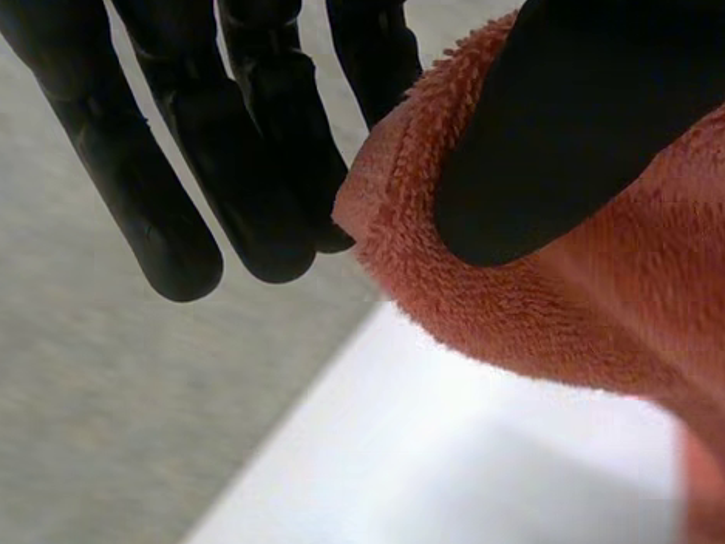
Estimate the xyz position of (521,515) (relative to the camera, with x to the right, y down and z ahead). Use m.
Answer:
(0.078, 0.119, 0.296)

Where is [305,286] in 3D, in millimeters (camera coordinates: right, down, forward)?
(-62, 16, 653)

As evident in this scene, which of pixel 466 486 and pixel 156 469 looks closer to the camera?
pixel 466 486

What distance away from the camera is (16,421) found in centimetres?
55.8

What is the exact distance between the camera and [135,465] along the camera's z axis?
59.6 centimetres

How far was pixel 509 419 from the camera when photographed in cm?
35.5

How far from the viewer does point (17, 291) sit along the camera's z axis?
1.827 ft

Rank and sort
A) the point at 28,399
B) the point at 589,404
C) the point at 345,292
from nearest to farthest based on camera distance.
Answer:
the point at 589,404
the point at 28,399
the point at 345,292

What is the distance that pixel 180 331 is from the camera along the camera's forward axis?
0.61 metres

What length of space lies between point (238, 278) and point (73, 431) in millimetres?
219

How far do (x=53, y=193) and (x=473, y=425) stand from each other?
443mm

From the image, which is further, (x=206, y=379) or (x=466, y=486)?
(x=206, y=379)

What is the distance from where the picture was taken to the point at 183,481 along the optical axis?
0.61 m

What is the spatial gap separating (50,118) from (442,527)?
1.646 ft

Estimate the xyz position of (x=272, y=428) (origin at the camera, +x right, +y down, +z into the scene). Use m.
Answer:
(-0.096, 0.168, 0.644)

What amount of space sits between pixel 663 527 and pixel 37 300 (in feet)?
1.77

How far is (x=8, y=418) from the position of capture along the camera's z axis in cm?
55.6

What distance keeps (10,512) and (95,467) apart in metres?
0.08

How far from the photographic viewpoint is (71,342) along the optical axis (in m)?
0.57

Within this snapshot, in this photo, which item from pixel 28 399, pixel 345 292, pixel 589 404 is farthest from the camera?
pixel 345 292

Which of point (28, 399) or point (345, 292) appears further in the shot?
point (345, 292)

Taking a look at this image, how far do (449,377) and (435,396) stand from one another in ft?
0.06

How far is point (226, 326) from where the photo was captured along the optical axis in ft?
2.05
